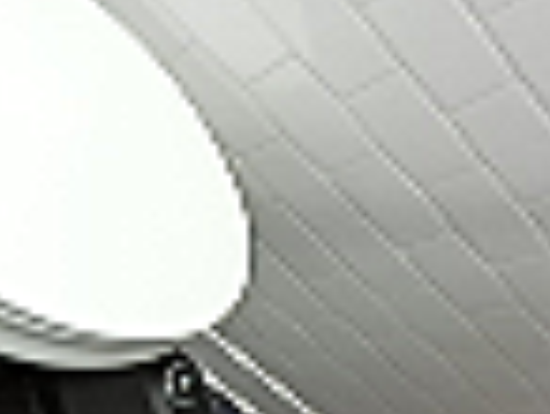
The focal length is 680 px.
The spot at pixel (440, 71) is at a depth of 746 mm.
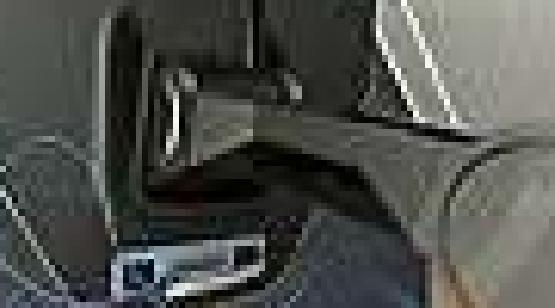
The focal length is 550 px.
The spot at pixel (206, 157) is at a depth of 537 mm.
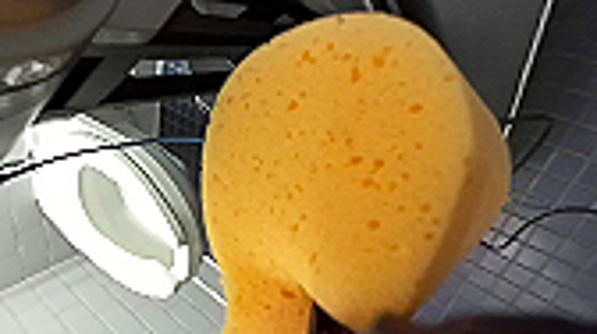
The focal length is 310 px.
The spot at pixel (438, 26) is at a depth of 376 mm.
